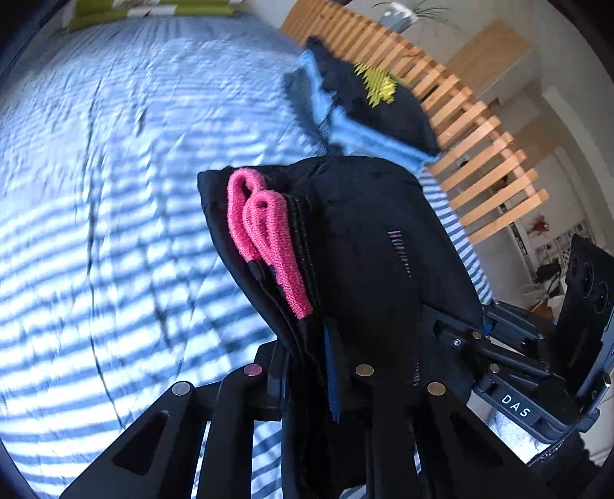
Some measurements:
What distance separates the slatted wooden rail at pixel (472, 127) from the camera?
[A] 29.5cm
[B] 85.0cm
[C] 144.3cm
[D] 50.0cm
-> D
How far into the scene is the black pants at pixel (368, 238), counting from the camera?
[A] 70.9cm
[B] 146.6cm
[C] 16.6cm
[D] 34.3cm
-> C
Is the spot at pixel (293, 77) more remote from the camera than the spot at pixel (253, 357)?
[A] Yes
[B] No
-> A
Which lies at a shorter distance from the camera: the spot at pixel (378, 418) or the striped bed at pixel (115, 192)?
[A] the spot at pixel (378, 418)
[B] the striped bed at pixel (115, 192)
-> A
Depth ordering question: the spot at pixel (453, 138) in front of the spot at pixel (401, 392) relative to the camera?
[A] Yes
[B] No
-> B
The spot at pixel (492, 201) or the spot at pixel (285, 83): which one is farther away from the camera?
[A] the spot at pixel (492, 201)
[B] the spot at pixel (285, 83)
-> A
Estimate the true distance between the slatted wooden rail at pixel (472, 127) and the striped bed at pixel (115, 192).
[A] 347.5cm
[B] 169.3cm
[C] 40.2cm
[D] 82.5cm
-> D
